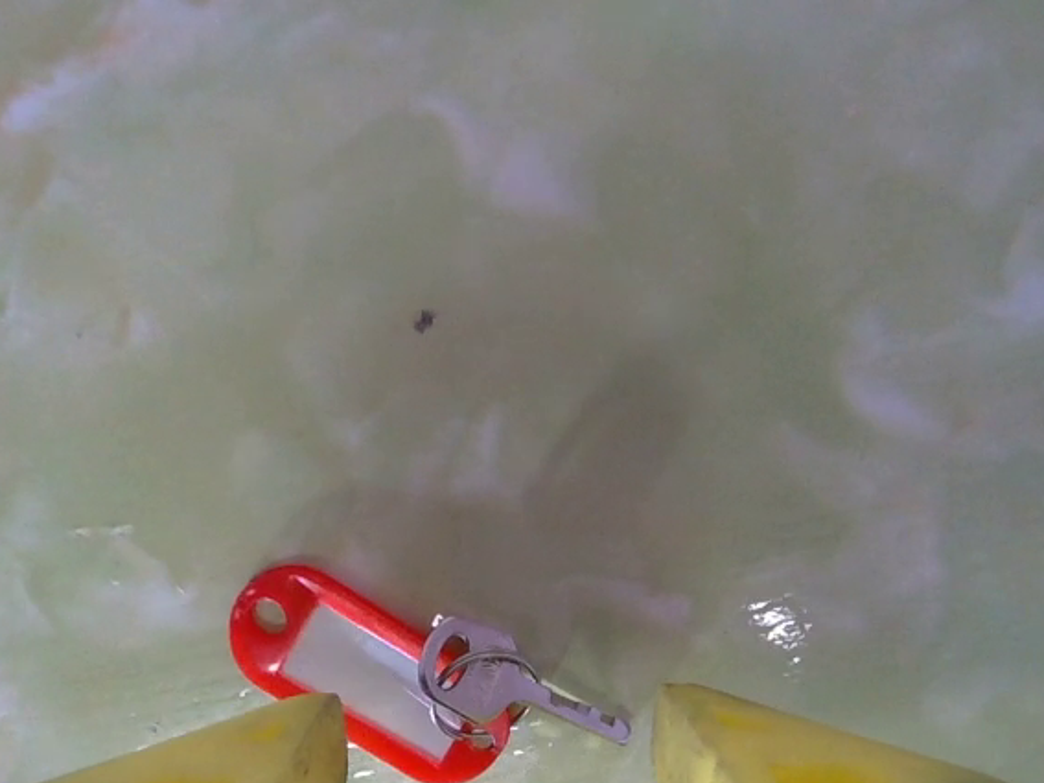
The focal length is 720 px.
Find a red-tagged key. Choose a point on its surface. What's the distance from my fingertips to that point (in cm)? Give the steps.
Where the fingertips would meet: at (499, 724), depth ≈ 9.3 cm
Red-tagged key: at (371, 654), depth ≈ 11.6 cm
Ahead = object depth − fingertip depth = 11.6 − 9.3 = 2.3 cm
Right of the fingertips ≈ -2.0 cm
Down from the fingertips ≈ -0.2 cm
Distance = √(ahead² + right² + down²) = √(2.3² + (-2.0)² + (-0.2)²) = 3.1 cm
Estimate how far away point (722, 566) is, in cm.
11.1
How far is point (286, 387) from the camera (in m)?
0.112
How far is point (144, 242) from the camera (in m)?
0.110
